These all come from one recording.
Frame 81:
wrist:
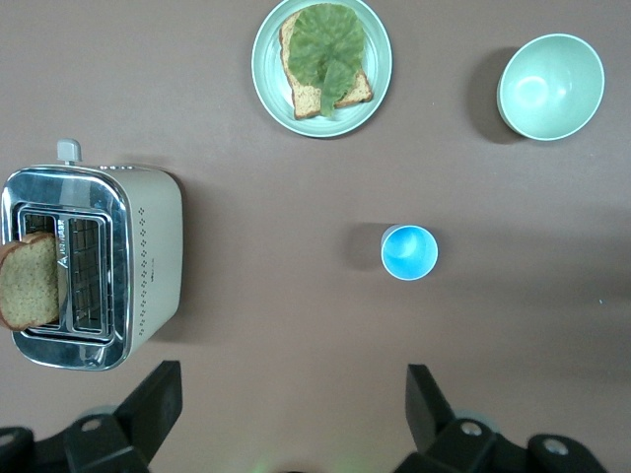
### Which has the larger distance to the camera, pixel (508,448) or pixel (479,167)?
pixel (479,167)

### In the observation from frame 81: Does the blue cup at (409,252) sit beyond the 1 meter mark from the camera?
no

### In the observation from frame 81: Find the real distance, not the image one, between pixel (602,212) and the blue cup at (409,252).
about 0.304 meters

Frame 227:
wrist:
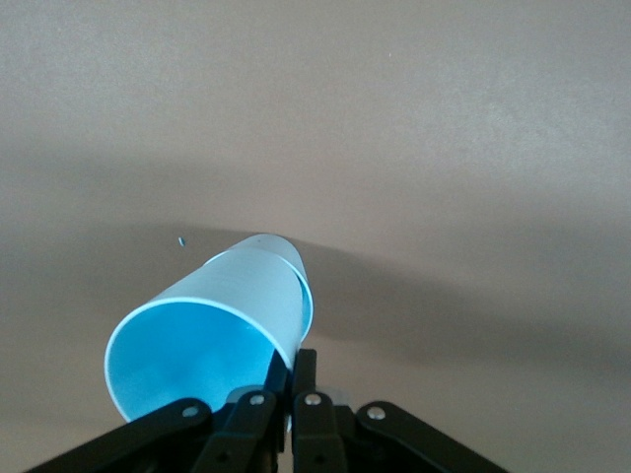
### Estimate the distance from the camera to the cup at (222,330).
about 0.228 meters

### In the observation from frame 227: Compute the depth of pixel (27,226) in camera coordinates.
about 0.303 meters

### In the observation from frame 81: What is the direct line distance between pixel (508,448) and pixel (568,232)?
about 0.596 meters

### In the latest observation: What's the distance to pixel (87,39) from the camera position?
about 0.269 meters

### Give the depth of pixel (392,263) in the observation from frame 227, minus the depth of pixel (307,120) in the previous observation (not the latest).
-0.262 meters

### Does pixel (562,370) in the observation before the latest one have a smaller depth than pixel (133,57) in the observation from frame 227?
no

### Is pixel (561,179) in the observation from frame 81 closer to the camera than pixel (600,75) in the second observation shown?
no

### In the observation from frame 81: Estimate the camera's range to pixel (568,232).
about 0.592 meters

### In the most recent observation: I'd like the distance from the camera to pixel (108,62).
about 0.272 meters

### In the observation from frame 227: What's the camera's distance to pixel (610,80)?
about 0.272 meters

